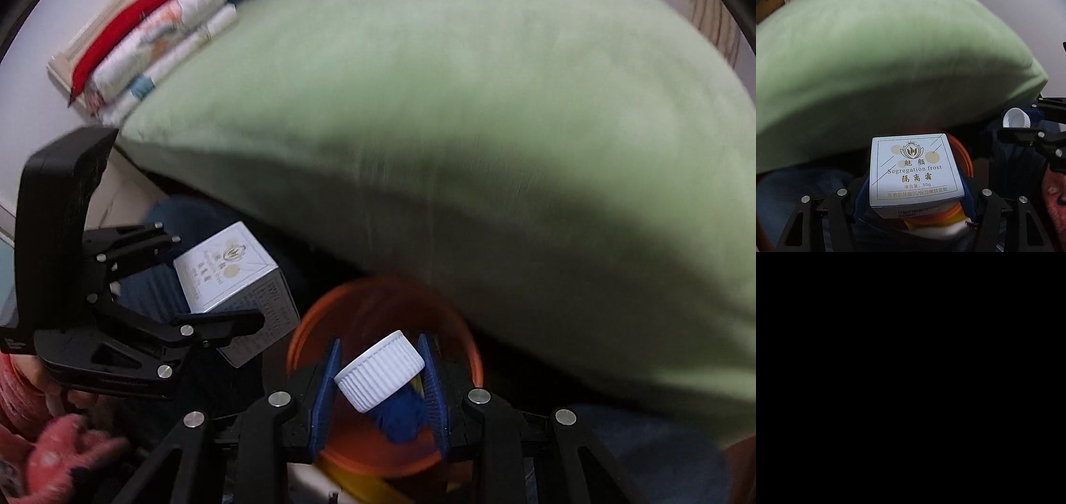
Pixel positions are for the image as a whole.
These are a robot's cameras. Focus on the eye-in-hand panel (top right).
- Euclidean the surface at x=871, y=175–the green bed @ x=870, y=66: 9.7 cm.
- the green bed @ x=870, y=66 camera range: 11.8 cm.
- depth at the surface at x=903, y=117: 21.6 cm.
- real distance the surface at x=833, y=59 to the surface at x=987, y=122: 39.0 cm.
- the surface at x=987, y=122 z distance from camera: 34.9 cm.
